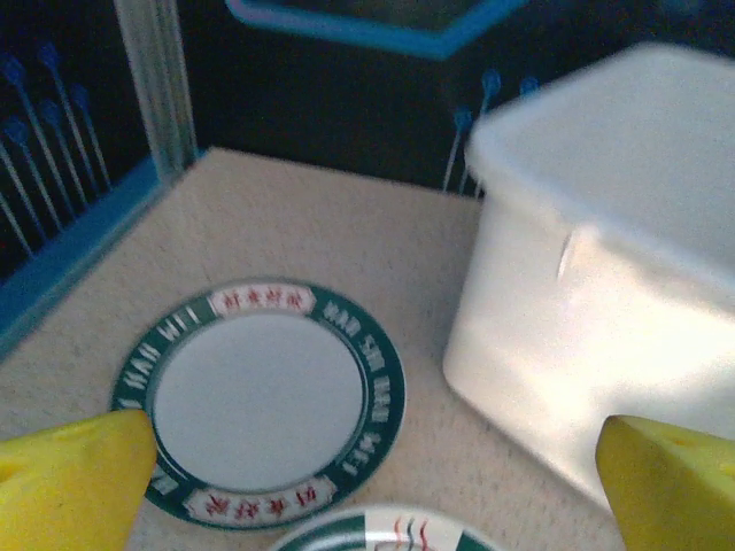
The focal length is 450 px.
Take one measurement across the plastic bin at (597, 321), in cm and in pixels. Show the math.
Actual span ≈ 26.8 cm
Edges: (589, 69), (589, 496)
Span in the image = 496 − 69 = 427 px
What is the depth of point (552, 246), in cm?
18.8
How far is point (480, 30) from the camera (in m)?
0.40
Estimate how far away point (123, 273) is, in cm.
36.2
